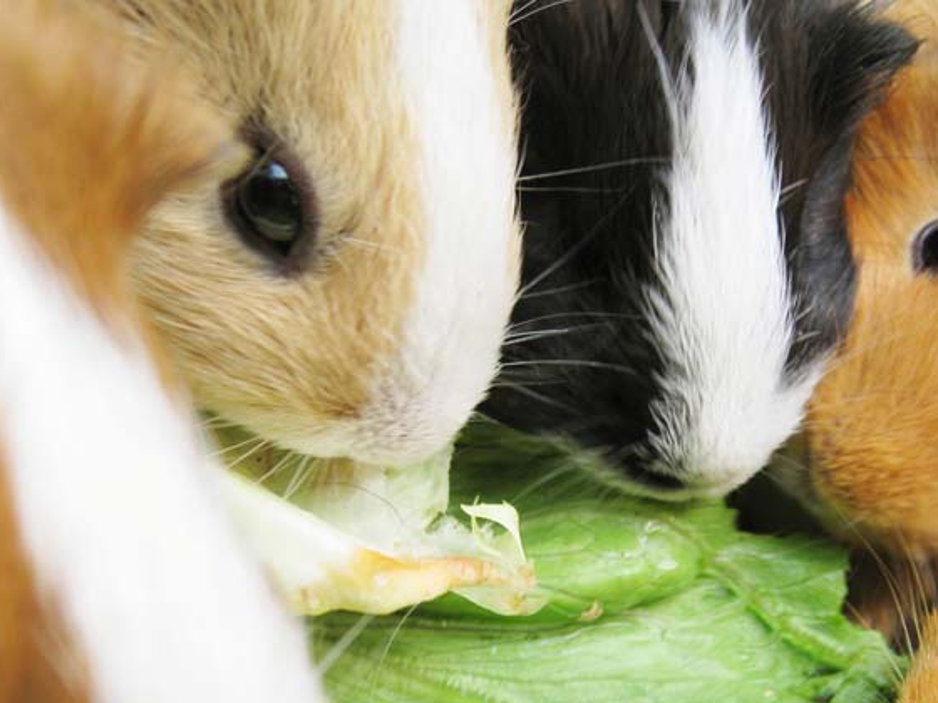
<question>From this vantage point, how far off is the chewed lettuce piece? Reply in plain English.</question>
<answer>In this image, the depth of the chewed lettuce piece is roughly 10.5 inches.</answer>
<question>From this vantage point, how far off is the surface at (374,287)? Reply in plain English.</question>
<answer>In this image, the depth of the surface at (374,287) is roughly 9.3 inches.</answer>
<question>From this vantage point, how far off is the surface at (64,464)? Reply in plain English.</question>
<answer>In this image, the depth of the surface at (64,464) is roughly 6.8 inches.</answer>
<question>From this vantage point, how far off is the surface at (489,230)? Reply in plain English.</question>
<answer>In this image, the depth of the surface at (489,230) is roughly 9.5 inches.</answer>
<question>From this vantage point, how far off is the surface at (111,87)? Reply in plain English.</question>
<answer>In this image, the depth of the surface at (111,87) is roughly 7.4 inches.</answer>
